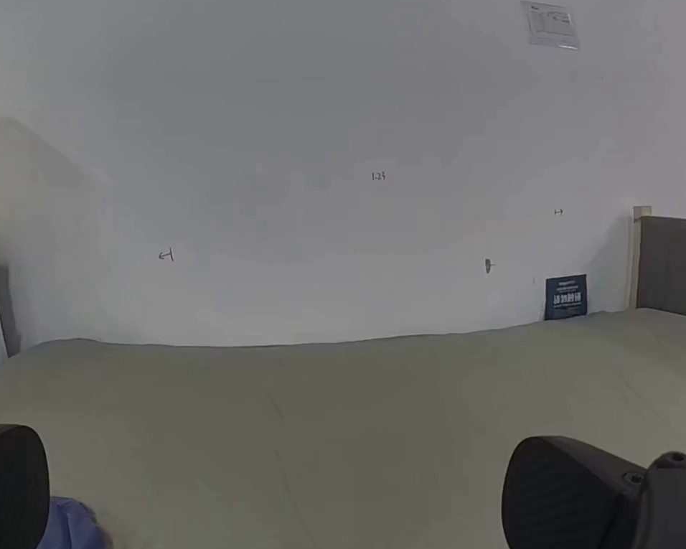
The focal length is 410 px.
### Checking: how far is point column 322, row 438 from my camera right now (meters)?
0.65

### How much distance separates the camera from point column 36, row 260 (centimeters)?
109

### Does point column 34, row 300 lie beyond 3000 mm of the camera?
no

